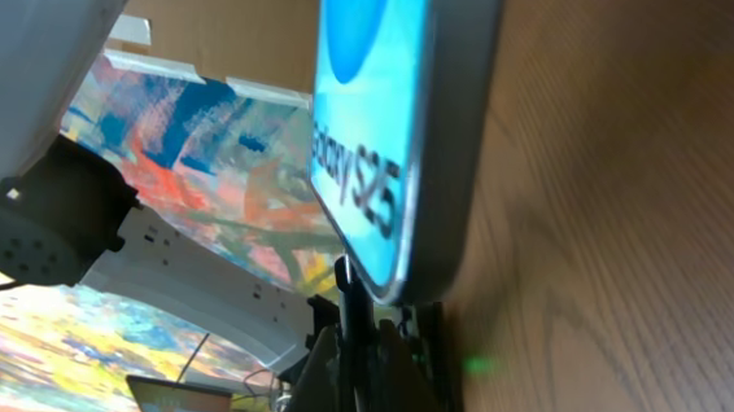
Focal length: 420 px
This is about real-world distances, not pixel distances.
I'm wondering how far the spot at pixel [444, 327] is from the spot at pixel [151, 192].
88.1 centimeters.
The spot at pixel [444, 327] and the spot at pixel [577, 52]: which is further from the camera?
The spot at pixel [444, 327].
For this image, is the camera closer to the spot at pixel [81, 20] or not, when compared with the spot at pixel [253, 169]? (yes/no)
Yes.
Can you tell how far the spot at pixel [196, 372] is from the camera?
184.8 centimeters.
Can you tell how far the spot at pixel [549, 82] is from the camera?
36.7 centimeters.
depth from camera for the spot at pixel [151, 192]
105.4 centimeters.
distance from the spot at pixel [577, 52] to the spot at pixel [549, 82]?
3.5 centimeters.
